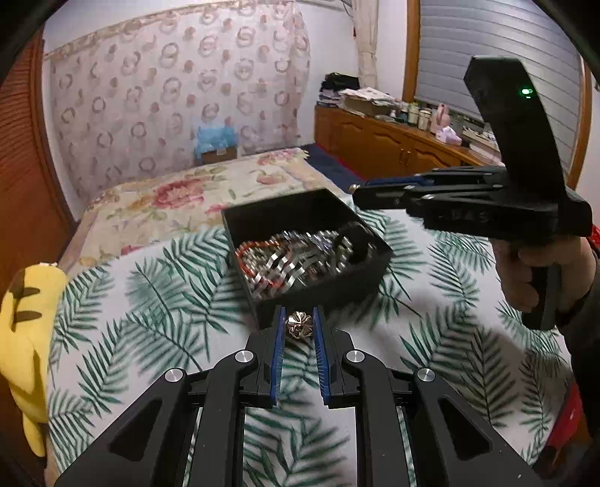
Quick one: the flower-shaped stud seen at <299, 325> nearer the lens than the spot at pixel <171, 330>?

yes

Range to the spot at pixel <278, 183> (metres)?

1.033 metres

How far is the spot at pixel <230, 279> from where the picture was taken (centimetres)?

23.6 centimetres

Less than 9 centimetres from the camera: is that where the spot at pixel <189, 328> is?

no

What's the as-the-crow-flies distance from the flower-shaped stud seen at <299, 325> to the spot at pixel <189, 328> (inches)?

5.0 inches

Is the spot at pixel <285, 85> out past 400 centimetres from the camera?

no

